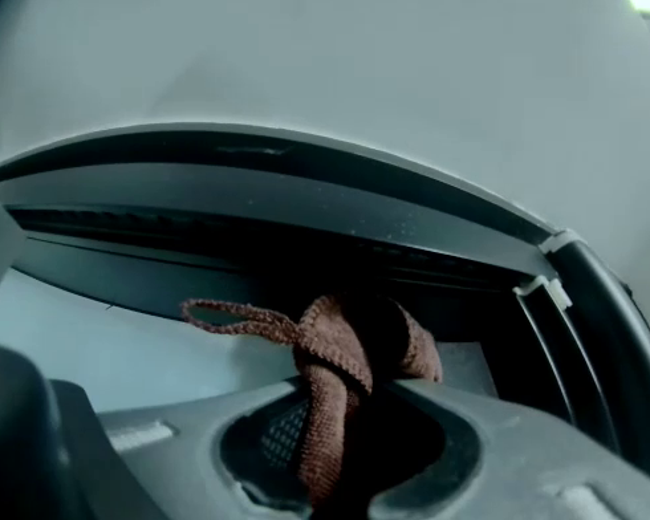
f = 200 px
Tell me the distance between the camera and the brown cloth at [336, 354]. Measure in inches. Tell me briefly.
3.3in, roughly.
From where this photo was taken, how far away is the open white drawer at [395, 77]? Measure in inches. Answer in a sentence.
There isn't an open white drawer in this view.
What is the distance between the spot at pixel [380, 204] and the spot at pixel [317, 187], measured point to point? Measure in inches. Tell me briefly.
1.1in or so.
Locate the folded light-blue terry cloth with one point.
I can't spot any folded light-blue terry cloth.
